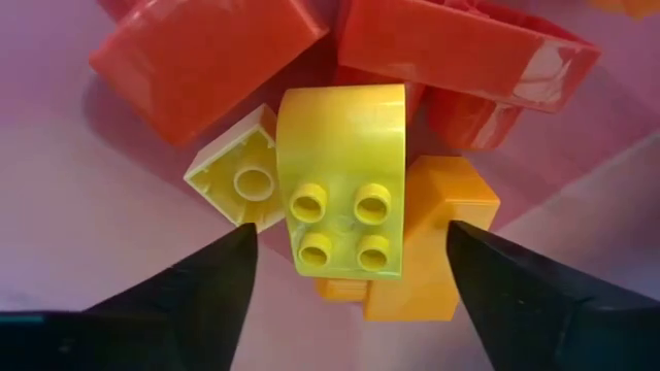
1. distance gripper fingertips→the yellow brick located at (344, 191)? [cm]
3.2
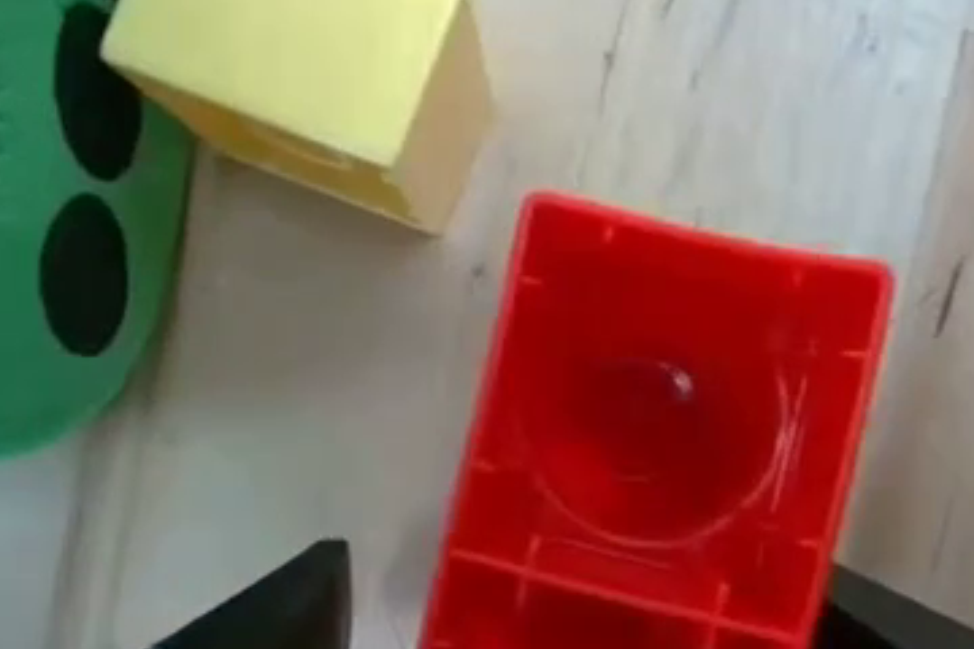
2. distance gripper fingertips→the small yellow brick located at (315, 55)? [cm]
6.5
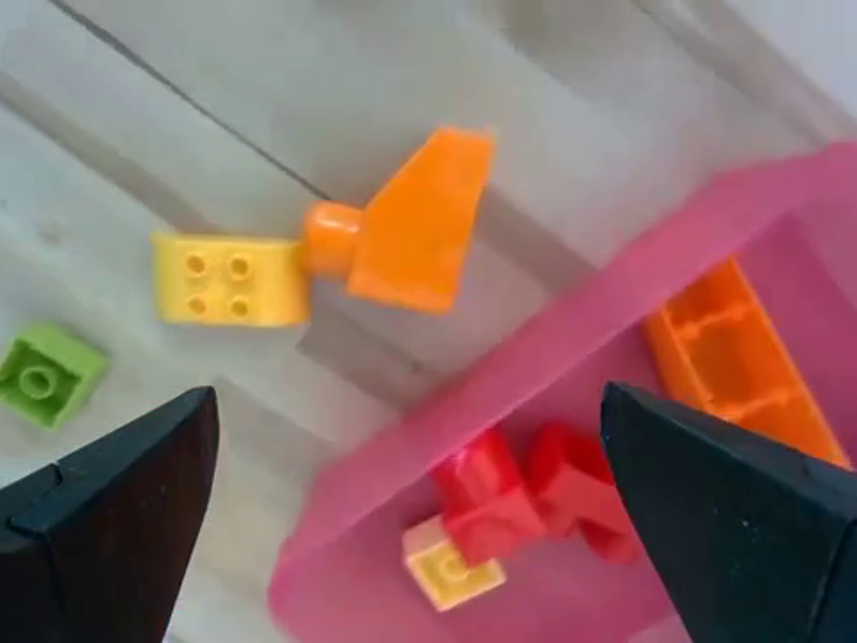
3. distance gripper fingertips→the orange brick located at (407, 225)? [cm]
10.4
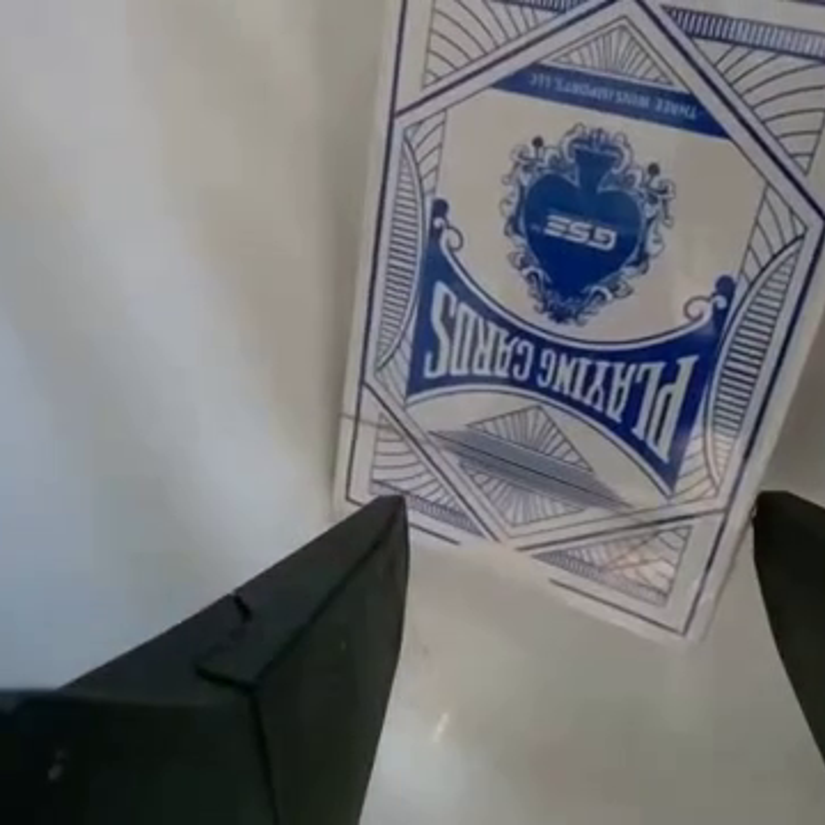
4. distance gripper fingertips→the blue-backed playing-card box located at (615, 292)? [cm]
3.5
